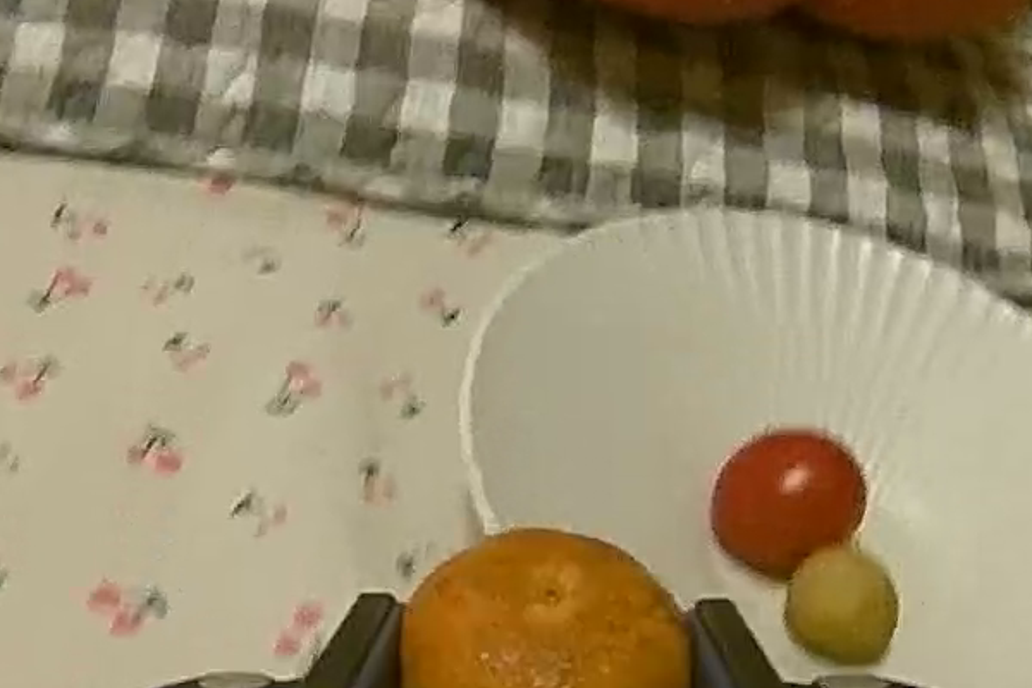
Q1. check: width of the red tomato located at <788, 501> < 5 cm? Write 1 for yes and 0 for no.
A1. 1

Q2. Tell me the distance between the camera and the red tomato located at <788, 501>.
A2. 30.3 cm

